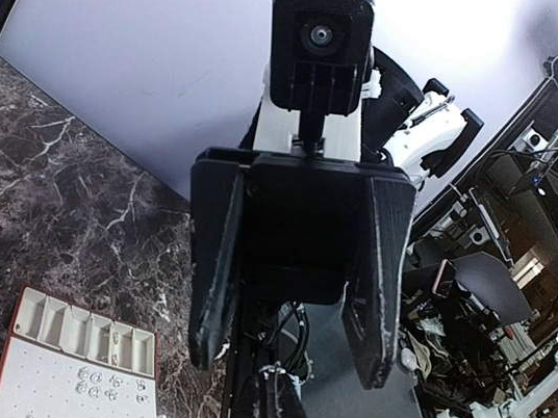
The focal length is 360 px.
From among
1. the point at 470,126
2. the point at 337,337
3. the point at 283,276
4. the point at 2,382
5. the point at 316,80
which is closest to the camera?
the point at 316,80

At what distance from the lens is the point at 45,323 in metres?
0.271

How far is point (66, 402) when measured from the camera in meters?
0.231

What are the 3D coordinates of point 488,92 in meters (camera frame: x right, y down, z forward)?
(0.440, -0.238, 0.630)

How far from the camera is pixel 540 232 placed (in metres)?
4.709

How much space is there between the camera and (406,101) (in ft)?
0.681

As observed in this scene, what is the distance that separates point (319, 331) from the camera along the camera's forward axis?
2.111 feet

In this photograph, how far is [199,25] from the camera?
1.896ft

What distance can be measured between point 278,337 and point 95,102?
22.28 inches

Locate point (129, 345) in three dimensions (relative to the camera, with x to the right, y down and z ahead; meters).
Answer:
(-0.149, 0.140, 0.322)

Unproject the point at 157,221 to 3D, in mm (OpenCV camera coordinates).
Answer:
(-193, 21, 547)

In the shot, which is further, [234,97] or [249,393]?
[234,97]

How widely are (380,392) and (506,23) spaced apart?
785mm

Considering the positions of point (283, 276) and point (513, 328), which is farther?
point (513, 328)

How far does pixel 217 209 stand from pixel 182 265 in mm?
421

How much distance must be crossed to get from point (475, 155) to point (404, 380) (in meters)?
0.523

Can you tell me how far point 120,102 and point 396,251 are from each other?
66.9 centimetres

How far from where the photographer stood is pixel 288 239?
16.4 centimetres

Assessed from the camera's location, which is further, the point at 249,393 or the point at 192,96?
the point at 192,96

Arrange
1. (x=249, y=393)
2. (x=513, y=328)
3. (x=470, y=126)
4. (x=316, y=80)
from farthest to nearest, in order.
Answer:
1. (x=513, y=328)
2. (x=470, y=126)
3. (x=316, y=80)
4. (x=249, y=393)

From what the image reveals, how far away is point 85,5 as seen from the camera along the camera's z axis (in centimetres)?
54.6

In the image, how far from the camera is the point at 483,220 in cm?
67.5

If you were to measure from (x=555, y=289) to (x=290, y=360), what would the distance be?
6025 millimetres
